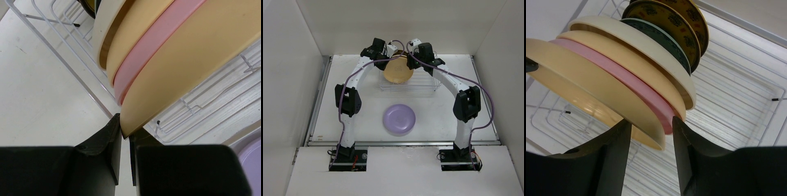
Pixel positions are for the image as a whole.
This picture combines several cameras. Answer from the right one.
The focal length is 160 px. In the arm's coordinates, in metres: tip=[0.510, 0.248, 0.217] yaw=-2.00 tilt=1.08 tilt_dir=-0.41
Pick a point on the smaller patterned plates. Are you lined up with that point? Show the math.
Smaller patterned plates: pixel (668, 22)
Spot straight below the gripper: (651, 120)
Gap right in the image ≈ 0.021 m
Gap up in the image ≈ 0.139 m
Image right, in the arm's axes = (cos(yaw), sin(yaw)) = (cos(-2.00), sin(-2.00)) = (-0.416, -0.909)
Image up, in the arm's axes = (-sin(yaw), cos(yaw)) = (0.909, -0.416)
Move = gap right × image right + gap up × image up = 0.021 × (-0.416, -0.909) + 0.139 × (0.909, -0.416) = (0.118, -0.077) m
Goal = tip + move = (0.510, 0.248) + (0.118, -0.077) = (0.628, 0.171) m
Distance to move = √(0.118² + (-0.077)²) = 0.141 m
Lined up (within 0.02 m)? 0.141 ≥ 0.02, so no
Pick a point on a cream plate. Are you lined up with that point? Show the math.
Cream plate: pixel (660, 57)
Spot straight below the gripper: (651, 120)
Gap right in the image ≈ 0.010 m
Gap up in the image ≈ 0.057 m
Image right, in the arm's axes = (cos(yaw), sin(yaw)) = (cos(-2.00), sin(-2.00)) = (-0.416, -0.909)
Image up, in the arm's axes = (-sin(yaw), cos(yaw)) = (0.909, -0.416)
Move = gap right × image right + gap up × image up = 0.010 × (-0.416, -0.909) + 0.057 × (0.909, -0.416) = (0.048, -0.033) m
Goal = tip + move = (0.510, 0.248) + (0.048, -0.033) = (0.558, 0.215) m
Distance to move = √(0.048² + (-0.033)²) = 0.058 m
Lined up (within 0.02 m)? 0.058 ≥ 0.02, so no
